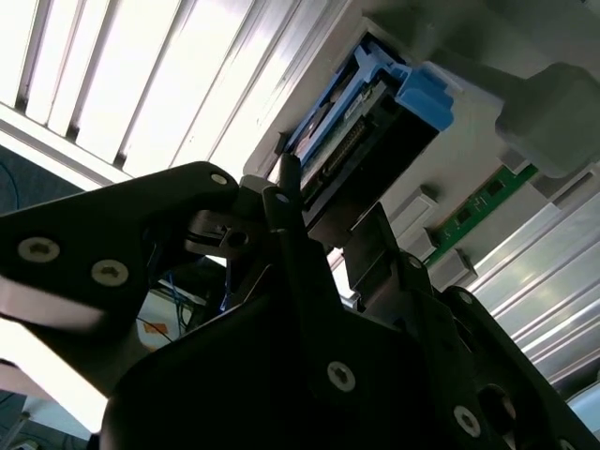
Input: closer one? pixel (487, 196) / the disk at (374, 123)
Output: Going with the disk at (374, 123).
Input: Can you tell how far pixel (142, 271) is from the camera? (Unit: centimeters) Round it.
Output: 7 cm from the camera.
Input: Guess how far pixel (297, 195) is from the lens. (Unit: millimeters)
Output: 118 mm, roughly.
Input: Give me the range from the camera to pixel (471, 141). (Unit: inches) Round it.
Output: Pixel (471, 141) sits about 10 in away.
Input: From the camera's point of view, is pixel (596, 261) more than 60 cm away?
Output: no
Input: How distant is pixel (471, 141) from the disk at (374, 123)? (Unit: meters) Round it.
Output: About 0.18 m.
